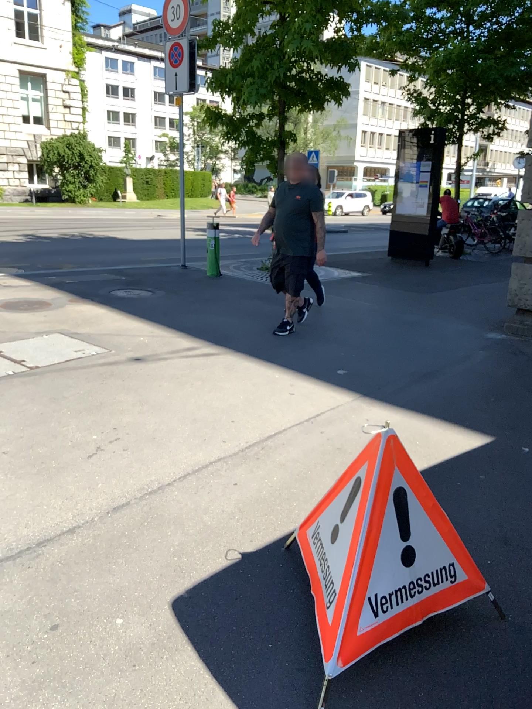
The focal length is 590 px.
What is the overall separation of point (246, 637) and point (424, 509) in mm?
695

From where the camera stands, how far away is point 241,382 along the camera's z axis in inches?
165

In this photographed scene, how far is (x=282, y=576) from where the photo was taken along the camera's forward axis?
2164 mm

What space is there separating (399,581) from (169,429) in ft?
6.08

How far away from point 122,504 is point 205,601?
0.71 metres

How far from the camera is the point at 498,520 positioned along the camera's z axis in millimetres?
2635

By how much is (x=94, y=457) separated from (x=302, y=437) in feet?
3.71

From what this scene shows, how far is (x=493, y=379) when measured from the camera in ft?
15.1

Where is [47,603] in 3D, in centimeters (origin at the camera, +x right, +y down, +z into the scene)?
(-73, 84, 198)

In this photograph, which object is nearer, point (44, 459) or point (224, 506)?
point (224, 506)

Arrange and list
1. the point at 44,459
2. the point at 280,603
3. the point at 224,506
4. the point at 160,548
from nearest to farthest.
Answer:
the point at 280,603, the point at 160,548, the point at 224,506, the point at 44,459

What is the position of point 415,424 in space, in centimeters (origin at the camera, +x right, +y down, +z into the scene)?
(92, 44, 366)

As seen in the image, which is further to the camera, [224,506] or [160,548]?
[224,506]

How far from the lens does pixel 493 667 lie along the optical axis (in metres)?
1.80

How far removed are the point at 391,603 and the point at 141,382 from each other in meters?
2.69

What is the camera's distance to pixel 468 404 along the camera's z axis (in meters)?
4.05

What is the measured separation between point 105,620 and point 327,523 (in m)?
0.79

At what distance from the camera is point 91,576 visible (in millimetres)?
2119

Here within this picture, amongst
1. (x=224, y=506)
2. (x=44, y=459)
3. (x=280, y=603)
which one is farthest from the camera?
(x=44, y=459)

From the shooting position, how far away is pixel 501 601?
212cm

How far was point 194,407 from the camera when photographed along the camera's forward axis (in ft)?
12.1

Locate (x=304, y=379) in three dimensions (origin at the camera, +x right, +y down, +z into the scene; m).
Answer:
(0.28, 0.20, 4.36)
